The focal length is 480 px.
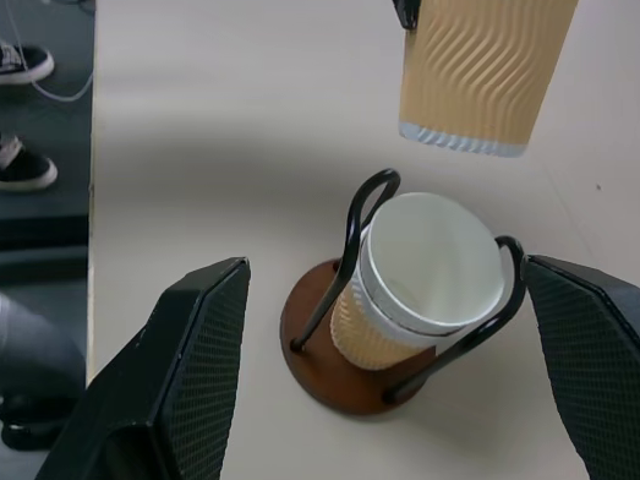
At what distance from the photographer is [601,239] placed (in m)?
0.416

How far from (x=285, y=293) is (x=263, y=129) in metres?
0.139

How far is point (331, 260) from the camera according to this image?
0.332 meters

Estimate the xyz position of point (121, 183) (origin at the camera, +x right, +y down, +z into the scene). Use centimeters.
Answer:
(-13.2, -3.8, 32.3)

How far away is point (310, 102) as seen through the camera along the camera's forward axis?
0.408 meters

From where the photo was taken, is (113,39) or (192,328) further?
(113,39)

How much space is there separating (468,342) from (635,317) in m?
0.154

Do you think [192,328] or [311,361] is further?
[311,361]

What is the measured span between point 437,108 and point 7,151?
1130 millimetres

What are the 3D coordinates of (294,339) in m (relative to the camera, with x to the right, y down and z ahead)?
(-0.015, 0.058, 0.285)

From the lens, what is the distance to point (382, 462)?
0.914ft

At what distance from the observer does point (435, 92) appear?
0.174 meters

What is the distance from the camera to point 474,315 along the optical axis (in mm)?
223

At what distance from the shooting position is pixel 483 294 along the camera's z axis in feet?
0.759

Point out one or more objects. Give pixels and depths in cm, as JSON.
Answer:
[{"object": "holder", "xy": [315, 359], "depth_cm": 29.0}]

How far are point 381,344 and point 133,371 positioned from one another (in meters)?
0.193

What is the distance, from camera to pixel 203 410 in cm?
7.3

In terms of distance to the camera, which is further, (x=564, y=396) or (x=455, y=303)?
(x=455, y=303)
